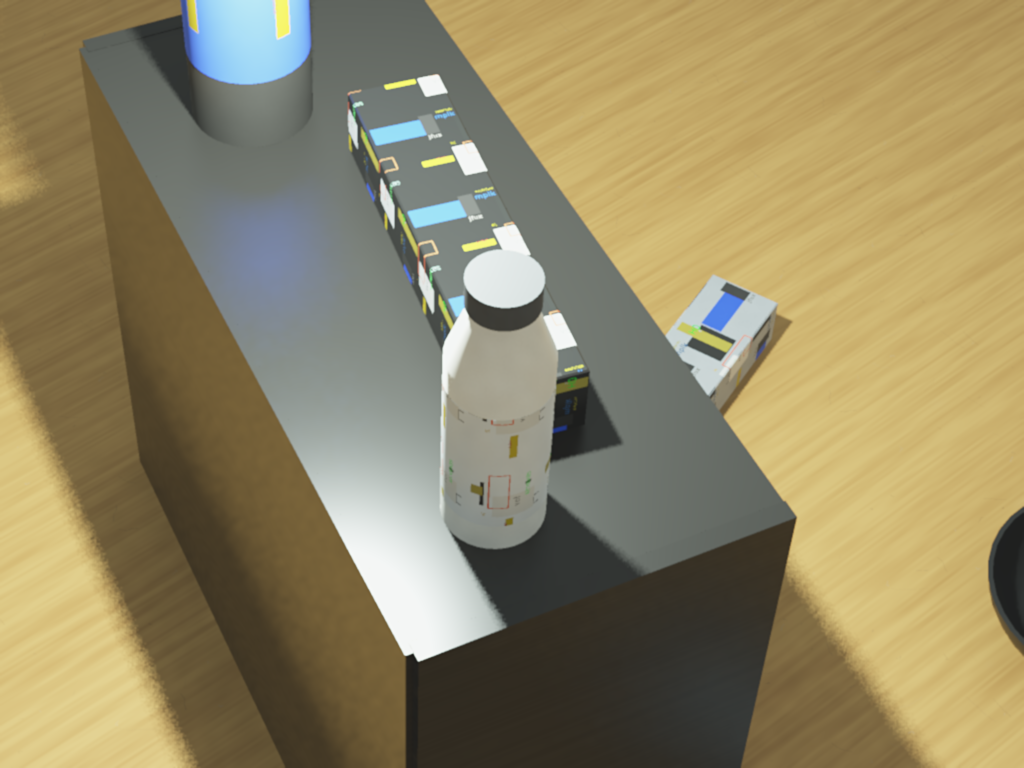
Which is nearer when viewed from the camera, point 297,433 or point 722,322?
point 297,433

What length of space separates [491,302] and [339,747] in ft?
1.067

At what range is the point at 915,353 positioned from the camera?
4.603ft

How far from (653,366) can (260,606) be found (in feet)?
0.899

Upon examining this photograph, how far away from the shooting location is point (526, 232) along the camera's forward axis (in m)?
0.994

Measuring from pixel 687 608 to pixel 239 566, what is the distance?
30.4cm

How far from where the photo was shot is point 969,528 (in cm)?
130.6

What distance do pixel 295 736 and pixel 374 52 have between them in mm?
361

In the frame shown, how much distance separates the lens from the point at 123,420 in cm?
133.8

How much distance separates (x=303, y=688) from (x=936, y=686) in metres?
0.393

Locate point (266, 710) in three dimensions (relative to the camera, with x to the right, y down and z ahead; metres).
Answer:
(-0.137, 0.182, 1.174)

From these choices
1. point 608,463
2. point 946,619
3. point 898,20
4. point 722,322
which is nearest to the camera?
point 608,463

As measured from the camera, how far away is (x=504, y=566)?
864 mm

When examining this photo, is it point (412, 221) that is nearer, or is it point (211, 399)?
point (412, 221)

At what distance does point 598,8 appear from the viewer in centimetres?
163.3

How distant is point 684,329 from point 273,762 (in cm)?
39.3

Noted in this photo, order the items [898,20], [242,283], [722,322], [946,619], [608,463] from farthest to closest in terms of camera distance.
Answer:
[898,20]
[722,322]
[946,619]
[242,283]
[608,463]

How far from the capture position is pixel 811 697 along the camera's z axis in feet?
4.000

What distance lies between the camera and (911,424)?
136.1cm

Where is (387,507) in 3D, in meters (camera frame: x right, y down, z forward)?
(-0.052, 0.052, 0.882)

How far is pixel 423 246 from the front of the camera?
934 millimetres

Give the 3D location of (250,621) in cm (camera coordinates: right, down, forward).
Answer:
(-14.0, 12.8, 113.2)
